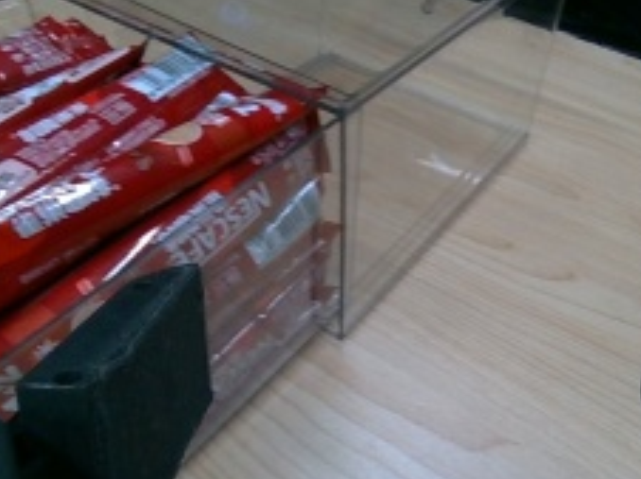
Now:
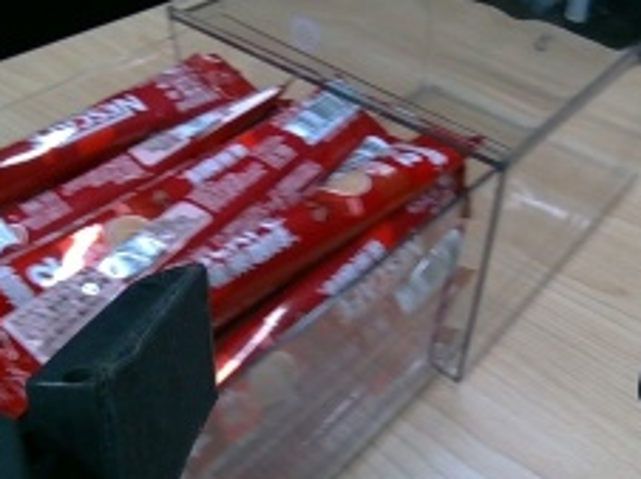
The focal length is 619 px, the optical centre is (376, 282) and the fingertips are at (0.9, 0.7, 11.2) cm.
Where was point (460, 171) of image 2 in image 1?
[313, 123]
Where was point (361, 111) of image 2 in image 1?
[214, 69]
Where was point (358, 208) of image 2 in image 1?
[187, 157]
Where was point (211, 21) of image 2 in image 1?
out of view
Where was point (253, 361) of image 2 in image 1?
[71, 311]
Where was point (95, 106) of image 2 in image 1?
out of view
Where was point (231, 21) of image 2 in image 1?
out of view
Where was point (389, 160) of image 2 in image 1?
[227, 110]
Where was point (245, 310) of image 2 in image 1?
[65, 262]
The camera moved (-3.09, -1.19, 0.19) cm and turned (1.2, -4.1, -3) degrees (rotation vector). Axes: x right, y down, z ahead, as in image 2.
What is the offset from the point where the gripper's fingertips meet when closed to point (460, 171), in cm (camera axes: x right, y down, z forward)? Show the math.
Same point in image 1: (313, 123)
Lens distortion: small
Without the rotation = (313, 123) rotated by (-1.2, 4.1, 3) degrees = (366, 135)
Parallax in x = 366 - 460 = -94 px
Pixels from centre = 366 - 376 = -10 px
Depth = (focal length · move right - pixels from centre · move ahead) / parallax = (619 · (-3.09) - (-10) · 0.19) / (-94) = (-1912.71 - (-1.9)) / (-94) = -1910.81 / (-94) = 20.3 cm
Right of the camera = (x - centre x) · depth / focal length = (460 - 376) · 20.3 / 619 = 2.8 cm
Down from the camera = (y - centre y) · depth / focal length = (171 - 282) · 20.3 / 619 = -3.6 cm
Offset = (right, down, depth) - fingertips = (2.8, -3.6, 20.3) - (0.9, 0.7, 11.2) = (1.9, -4.3, 9.1) cm
Is that point where the fingertips would close? no
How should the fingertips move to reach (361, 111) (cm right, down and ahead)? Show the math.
Same point in image 1: (214, 69)
Lens distortion: small
Without the rotation = (214, 69) rotated by (-1.2, 4.1, 3) degrees = (272, 80)
Parallax in x = 272 - 361 = -89 px
Pixels from centre = 272 - 376 = -104 px
Depth = (focal length · move right - pixels from centre · move ahead) / parallax = (619 · (-3.09) - (-104) · 0.19) / (-89) = (-1912.71 - (-19.76)) / (-89) = -1892.95 / (-89) = 21.3 cm
Right of the camera = (x - centre x) · depth / focal length = (361 - 376) · 21.3 / 619 = -0.5 cm
Down from the camera = (y - centre y) · depth / focal length = (111 - 282) · 21.3 / 619 = -5.9 cm
Offset = (right, down, depth) - fingertips = (-0.5, -5.9, 21.3) - (0.9, 0.7, 11.2) = (-1.4, -6.6, 10.1) cm
Is that point where the fingertips would close? no
